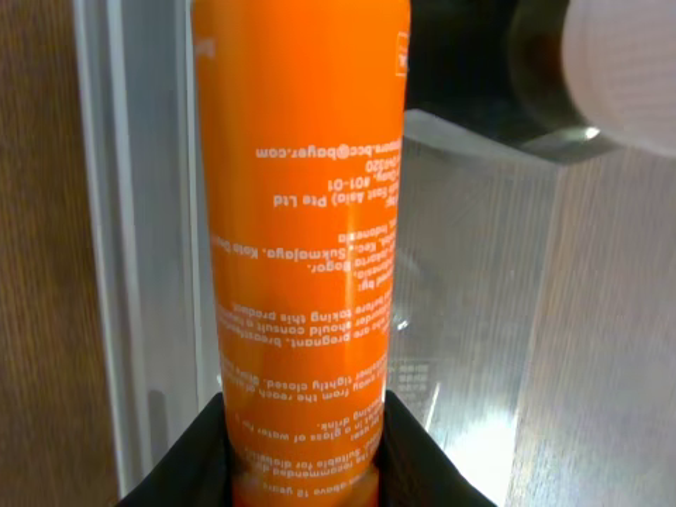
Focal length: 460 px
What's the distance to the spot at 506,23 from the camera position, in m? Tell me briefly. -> Relative to the camera, the spot at 506,23 sits at a depth of 0.079 m.
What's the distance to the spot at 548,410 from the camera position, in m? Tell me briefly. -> Relative to the camera, the spot at 548,410 sits at a depth of 0.194 m.
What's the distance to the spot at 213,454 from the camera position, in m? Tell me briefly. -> Relative to the camera, the spot at 213,454 sits at a depth of 0.069 m.
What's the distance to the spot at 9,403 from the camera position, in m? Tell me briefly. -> Relative to the camera, the spot at 9,403 sits at a depth of 0.167 m.
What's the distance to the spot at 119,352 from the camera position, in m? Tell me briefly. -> Relative to the camera, the spot at 119,352 sits at a depth of 0.167 m.
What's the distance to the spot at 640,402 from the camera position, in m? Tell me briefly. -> Relative to the camera, the spot at 640,402 sits at a depth of 0.198 m.
